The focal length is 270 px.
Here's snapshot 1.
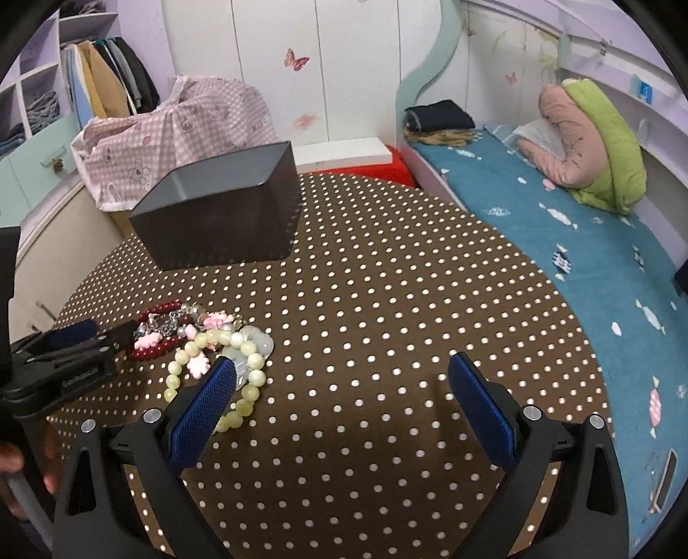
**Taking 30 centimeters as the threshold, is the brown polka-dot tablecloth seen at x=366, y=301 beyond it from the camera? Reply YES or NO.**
NO

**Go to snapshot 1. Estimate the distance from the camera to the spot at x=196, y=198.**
16.2 centimeters

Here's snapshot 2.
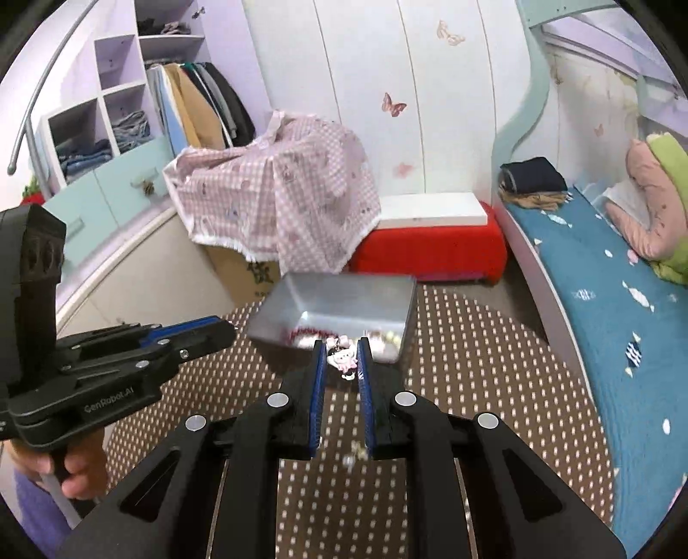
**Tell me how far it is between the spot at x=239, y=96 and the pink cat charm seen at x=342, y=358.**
148.0 centimeters

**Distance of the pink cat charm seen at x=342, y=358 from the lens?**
12.4 centimeters

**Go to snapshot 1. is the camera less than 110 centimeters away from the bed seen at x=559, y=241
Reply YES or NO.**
YES

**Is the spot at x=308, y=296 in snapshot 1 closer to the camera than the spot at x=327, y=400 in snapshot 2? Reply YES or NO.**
YES

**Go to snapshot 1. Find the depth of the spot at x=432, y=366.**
13.8 centimeters

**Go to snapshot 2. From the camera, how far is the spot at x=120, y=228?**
66.3 centimeters

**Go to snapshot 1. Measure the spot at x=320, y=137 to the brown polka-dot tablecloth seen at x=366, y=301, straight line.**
137.2 centimeters

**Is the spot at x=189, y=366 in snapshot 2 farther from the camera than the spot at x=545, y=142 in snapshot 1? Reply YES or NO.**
NO

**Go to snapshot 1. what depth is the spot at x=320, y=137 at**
127.4 centimeters

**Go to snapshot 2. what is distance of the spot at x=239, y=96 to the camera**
105.5 centimeters

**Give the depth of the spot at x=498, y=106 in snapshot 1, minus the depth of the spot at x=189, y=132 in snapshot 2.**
28.6 centimeters

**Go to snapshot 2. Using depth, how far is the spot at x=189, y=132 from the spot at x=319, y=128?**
54.0 centimeters

